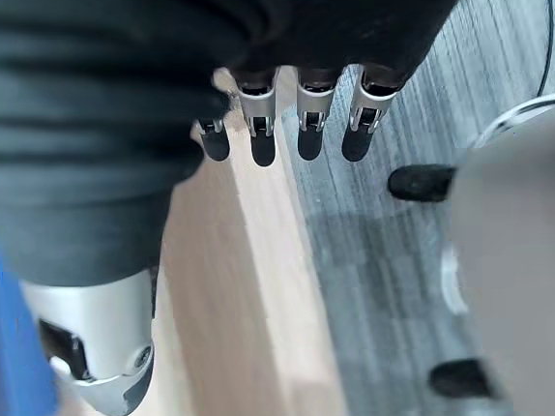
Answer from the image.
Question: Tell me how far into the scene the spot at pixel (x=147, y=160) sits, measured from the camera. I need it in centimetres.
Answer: That's 5.5 cm.

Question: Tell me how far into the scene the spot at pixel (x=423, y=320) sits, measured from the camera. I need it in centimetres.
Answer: That's 60.3 cm.

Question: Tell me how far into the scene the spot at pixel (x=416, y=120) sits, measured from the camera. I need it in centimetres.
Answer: That's 61.4 cm.

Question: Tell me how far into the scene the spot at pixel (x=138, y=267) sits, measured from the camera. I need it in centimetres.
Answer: That's 6.5 cm.

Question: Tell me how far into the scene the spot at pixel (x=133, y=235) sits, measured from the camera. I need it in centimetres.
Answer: That's 6.0 cm.

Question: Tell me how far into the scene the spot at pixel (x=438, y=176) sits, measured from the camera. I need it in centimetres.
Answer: That's 56.8 cm.

